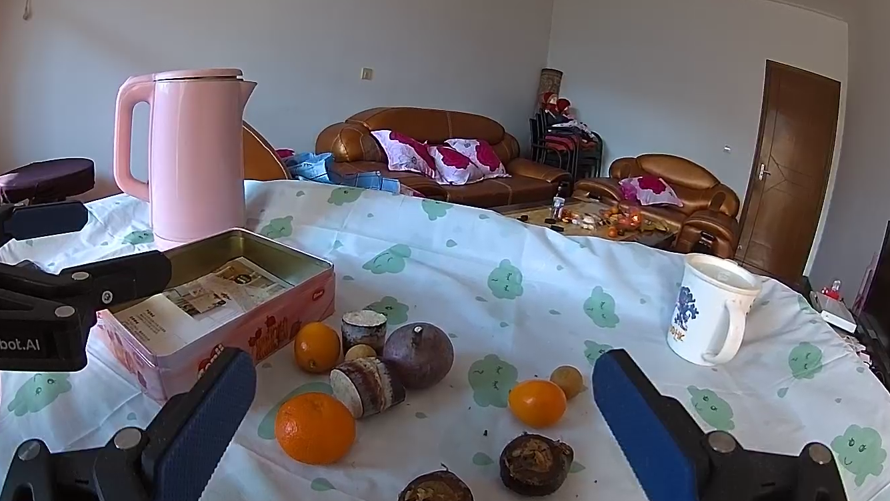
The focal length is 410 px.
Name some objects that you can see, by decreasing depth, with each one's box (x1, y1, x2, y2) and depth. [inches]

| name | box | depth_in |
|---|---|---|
| pink white pillow | [446, 139, 510, 178] | 126.6 |
| pink white pillow | [619, 175, 684, 207] | 122.8 |
| brown leather sofa | [575, 154, 740, 258] | 116.3 |
| pink white pillow | [428, 145, 485, 185] | 111.5 |
| brown leather sofa | [315, 107, 569, 207] | 103.9 |
| pink white pillow | [371, 129, 435, 179] | 102.3 |
| pink electric kettle | [114, 68, 256, 248] | 17.5 |
| white floral mug | [667, 254, 761, 366] | 12.5 |
| pink rectangular tin box | [94, 229, 335, 402] | 11.8 |
| small yellow longan | [550, 366, 585, 400] | 11.3 |
| orange fruit | [294, 322, 341, 373] | 11.3 |
| purple round fruit | [381, 323, 454, 389] | 10.9 |
| orange fruit | [508, 379, 567, 428] | 10.0 |
| orange fruit | [275, 392, 356, 465] | 8.1 |

